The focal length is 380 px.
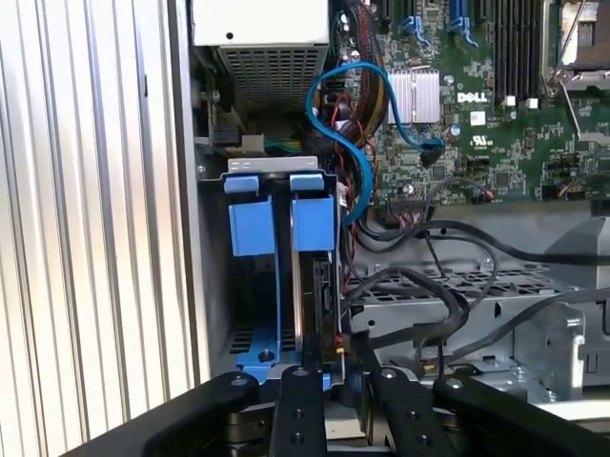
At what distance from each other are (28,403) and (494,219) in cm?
45.8

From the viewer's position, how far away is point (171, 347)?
343 millimetres

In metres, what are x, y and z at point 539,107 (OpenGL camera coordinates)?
(0.197, 0.106, -0.312)

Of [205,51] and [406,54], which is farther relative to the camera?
[406,54]

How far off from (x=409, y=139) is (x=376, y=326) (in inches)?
6.43

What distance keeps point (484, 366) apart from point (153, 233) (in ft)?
0.929

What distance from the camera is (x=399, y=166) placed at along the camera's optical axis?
1.069 feet

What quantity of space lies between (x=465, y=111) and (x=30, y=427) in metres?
0.479

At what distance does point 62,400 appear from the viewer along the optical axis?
1.111 feet

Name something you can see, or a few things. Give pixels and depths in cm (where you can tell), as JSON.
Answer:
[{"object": "light-blue cable", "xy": [366, 176]}, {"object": "disk", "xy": [322, 301], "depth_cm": 19.9}]

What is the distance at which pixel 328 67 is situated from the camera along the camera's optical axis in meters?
0.291

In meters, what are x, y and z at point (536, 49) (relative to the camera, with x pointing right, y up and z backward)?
(0.200, 0.160, -0.322)

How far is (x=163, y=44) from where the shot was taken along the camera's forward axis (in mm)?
322

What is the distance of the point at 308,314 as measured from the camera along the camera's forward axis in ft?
0.655

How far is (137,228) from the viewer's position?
332mm

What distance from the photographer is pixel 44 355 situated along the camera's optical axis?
1.098ft

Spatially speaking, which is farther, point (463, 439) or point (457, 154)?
point (457, 154)

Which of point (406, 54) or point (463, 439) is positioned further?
point (406, 54)
